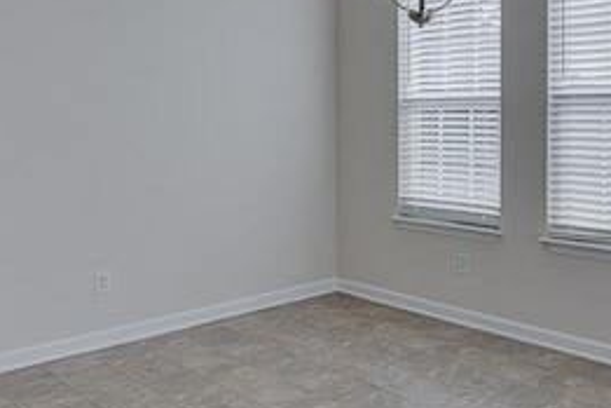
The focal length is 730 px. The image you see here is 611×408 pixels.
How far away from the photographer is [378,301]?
531 centimetres

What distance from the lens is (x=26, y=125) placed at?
4384 mm

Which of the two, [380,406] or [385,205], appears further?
[385,205]

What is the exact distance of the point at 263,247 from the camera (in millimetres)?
5309

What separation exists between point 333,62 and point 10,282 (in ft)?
8.13

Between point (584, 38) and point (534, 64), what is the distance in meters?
0.35

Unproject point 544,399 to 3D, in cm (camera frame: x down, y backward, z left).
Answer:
(93, -340, -114)

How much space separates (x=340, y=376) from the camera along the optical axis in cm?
394

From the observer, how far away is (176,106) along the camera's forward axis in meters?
4.85

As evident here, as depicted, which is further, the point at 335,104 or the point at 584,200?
the point at 335,104

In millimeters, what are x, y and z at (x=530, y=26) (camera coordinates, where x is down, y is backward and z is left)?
(-1023, -4002, -1293)

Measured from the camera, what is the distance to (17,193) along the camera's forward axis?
4406 millimetres

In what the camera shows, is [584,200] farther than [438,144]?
No

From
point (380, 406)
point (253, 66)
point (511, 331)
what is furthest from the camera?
point (253, 66)

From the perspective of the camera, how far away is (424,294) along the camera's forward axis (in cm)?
493

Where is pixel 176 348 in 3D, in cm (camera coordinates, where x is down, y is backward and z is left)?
(81, -462, 69)

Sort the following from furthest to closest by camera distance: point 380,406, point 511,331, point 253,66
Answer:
point 253,66
point 511,331
point 380,406

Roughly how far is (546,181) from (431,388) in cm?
131

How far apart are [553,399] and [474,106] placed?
187 centimetres

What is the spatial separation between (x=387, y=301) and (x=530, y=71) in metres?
2.01

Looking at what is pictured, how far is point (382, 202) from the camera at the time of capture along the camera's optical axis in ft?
17.1

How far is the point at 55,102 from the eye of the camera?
14.6 ft

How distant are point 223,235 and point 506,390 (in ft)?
7.48
